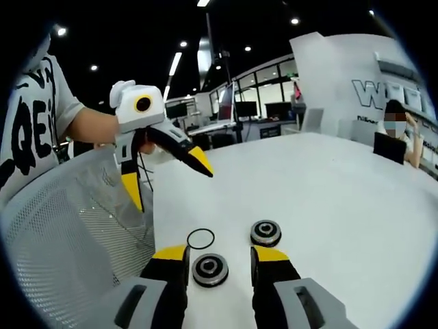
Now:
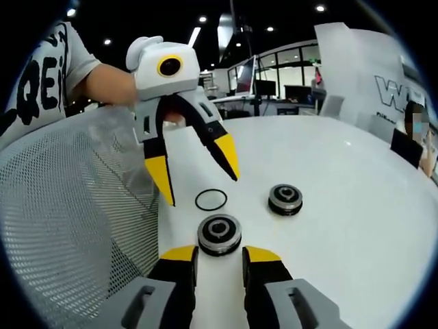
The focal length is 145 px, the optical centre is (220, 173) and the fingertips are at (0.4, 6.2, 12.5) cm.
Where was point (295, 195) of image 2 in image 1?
[274, 229]
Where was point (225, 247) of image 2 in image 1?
[215, 280]
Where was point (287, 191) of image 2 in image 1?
[266, 227]
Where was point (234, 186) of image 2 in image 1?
[219, 223]
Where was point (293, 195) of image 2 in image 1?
[272, 230]
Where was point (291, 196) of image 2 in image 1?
[270, 231]
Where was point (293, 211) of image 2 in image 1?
[273, 243]
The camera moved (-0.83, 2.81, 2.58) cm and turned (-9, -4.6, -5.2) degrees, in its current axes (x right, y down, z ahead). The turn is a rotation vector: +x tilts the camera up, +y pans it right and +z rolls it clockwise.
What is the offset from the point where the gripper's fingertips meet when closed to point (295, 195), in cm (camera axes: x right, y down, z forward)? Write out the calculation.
In image 1: (274, 229)
Lens distortion: too large to triangulate
Depth by eye ~ 15.6 cm
Right of the camera ~ 9.0 cm
Down from the camera ~ 2.5 cm
Offset = (right, down, depth) - fingertips = (9.0, 2.5, 15.6) - (0.4, 6.2, 12.5) = (8.6, -3.7, 3.1) cm
Would the fingertips close on that exact spot? no
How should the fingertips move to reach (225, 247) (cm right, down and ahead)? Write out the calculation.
In image 1: (215, 280)
Lens distortion: too large to triangulate
Depth by eye ~ 11.4 cm
Right of the camera ~ 0.4 cm
Down from the camera ~ 6.3 cm
Offset = (right, down, depth) - fingertips = (0.4, 6.3, 11.4) - (0.4, 6.2, 12.5) = (0.0, 0.1, -1.1) cm
Would the fingertips close on that exact spot? yes
